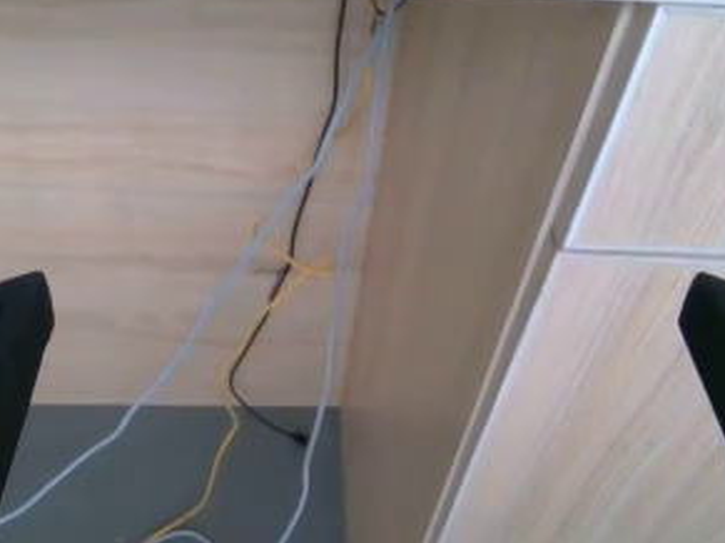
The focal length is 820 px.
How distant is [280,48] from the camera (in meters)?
0.890

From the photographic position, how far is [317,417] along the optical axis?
50.64 inches

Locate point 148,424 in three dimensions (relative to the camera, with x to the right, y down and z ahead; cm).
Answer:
(-33.1, 23.8, 125.7)

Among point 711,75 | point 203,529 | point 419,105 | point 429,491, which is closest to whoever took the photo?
point 711,75

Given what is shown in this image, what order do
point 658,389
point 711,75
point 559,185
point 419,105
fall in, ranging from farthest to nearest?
point 419,105 > point 658,389 > point 559,185 > point 711,75

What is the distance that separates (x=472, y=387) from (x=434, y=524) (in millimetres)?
156

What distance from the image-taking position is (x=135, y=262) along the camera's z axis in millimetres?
1083

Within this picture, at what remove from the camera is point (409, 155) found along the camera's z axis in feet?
2.557

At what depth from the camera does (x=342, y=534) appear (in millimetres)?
1171

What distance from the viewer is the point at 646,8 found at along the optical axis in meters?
0.338

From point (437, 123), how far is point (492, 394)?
0.246m

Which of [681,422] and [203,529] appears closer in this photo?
[681,422]

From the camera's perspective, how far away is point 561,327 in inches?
18.20

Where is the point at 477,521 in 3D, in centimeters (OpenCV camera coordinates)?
(8.5, 18.7, 61.6)

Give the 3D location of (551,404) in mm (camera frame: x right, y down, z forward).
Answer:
(116, 83, 516)

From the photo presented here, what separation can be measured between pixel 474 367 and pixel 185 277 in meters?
0.650

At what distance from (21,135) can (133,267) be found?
228 mm

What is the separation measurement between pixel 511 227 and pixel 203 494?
0.857 metres

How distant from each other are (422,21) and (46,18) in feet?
1.290

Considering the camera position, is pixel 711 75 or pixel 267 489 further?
pixel 267 489

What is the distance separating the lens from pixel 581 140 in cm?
38.7

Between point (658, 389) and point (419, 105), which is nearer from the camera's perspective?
point (658, 389)

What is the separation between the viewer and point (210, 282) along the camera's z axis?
1117 millimetres
